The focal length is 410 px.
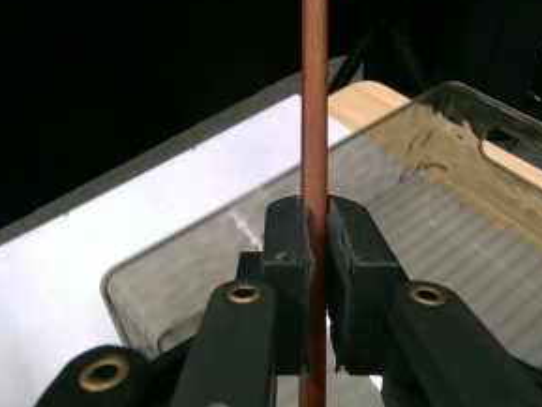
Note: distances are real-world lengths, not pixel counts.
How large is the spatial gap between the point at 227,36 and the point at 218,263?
3.578 feet

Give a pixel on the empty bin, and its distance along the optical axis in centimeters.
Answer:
(475, 237), 28.1 centimeters

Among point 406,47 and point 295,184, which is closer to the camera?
point 295,184

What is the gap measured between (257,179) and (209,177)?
4.4 centimetres

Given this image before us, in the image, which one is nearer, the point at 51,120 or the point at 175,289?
the point at 175,289

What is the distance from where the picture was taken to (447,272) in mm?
265

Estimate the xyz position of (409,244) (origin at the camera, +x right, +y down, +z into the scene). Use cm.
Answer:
(9.6, 2.9, 28.3)

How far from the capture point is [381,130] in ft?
0.889

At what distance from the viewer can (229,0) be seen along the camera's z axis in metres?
1.145

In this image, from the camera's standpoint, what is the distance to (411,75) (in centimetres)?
127.0

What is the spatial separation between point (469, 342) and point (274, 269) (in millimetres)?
32

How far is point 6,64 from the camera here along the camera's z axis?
89.5cm

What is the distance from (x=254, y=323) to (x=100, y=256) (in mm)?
282

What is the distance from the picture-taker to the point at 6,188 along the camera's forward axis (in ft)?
3.404

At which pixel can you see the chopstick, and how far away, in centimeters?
[314,87], 9.6 centimeters

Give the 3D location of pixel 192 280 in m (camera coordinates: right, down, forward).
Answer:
(-0.048, 0.047, 0.249)

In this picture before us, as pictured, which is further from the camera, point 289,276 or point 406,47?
point 406,47

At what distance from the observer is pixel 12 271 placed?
312 millimetres

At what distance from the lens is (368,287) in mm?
72
